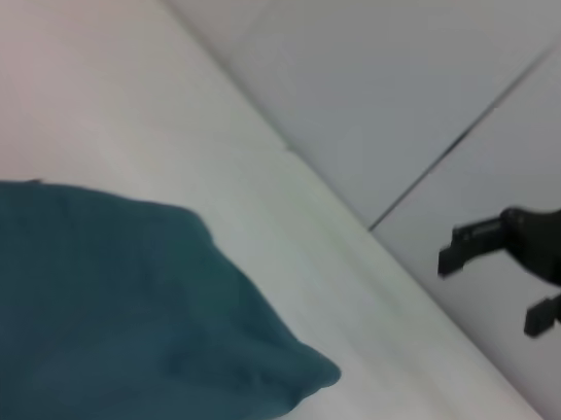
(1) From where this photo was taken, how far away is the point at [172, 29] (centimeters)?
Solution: about 105.3 centimeters
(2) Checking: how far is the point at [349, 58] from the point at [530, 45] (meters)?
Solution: about 0.259 meters
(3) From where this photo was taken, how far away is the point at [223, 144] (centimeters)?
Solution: about 79.6 centimeters
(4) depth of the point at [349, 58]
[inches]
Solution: about 38.1 inches
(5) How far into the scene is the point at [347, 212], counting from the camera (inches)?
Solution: about 37.2 inches
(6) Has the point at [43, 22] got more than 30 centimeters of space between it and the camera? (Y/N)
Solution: Y
